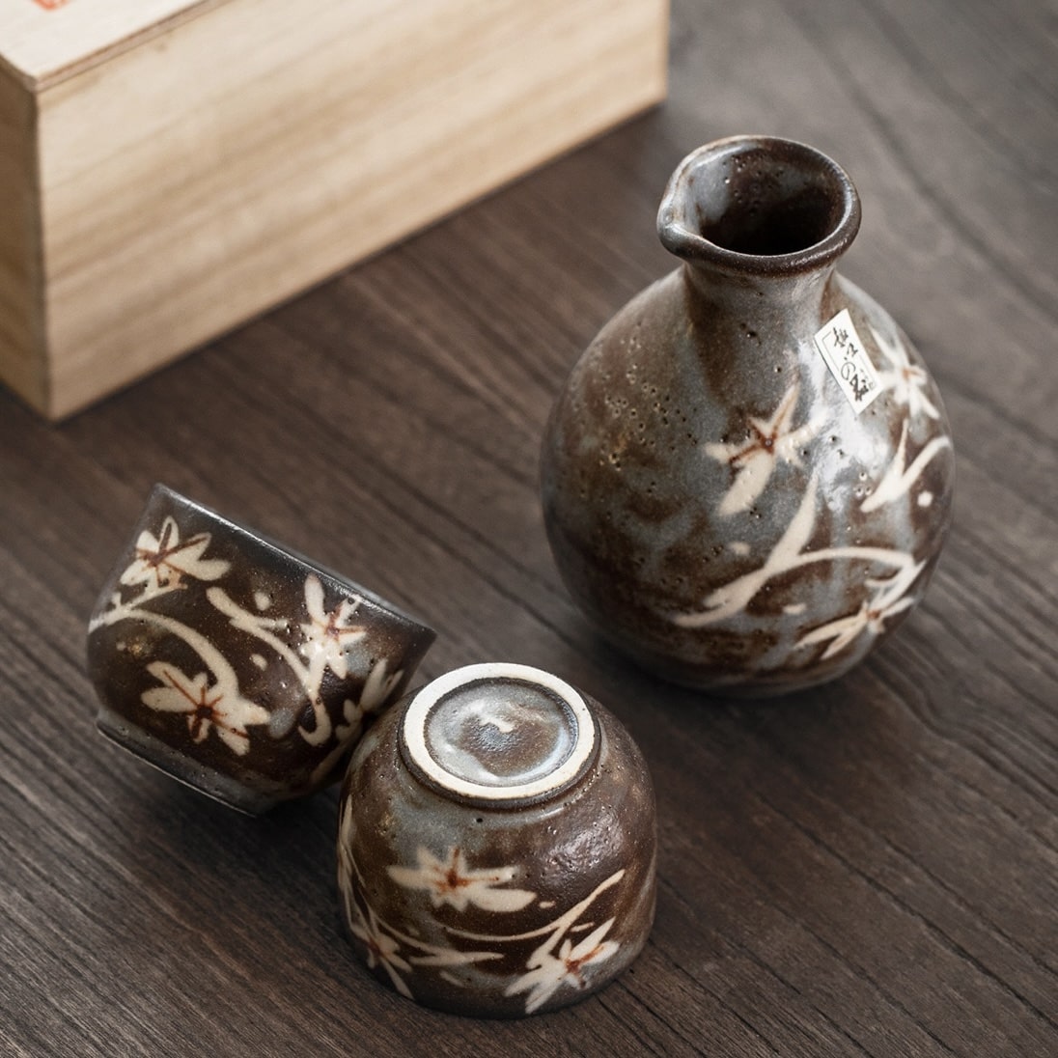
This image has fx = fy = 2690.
Is the cup rim at (x=292, y=558) bigger than the flared bottle mouth, or the other way around?
Answer:
Comparing the cup rim at (x=292, y=558) and the flared bottle mouth, the one that measures more along its longest axis is the cup rim.
Could a parallel gripper set to 3 cm close around the sake cup at (x=496, y=845)? Write 1 for yes and 0 for no.
Answer:
0
How wide does the hand have to open to take the round ceramic bottle (cm)?
Answer:
To grasp the round ceramic bottle, the gripper must open about 8.3 cm.
what is distance between the sake cup at (x=496, y=845) and the round ceramic bottle at (x=749, y=441)
Answer in cm.
Answer:
The round ceramic bottle at (x=749, y=441) lies at a distance from the sake cup at (x=496, y=845) of about 9.9 cm.
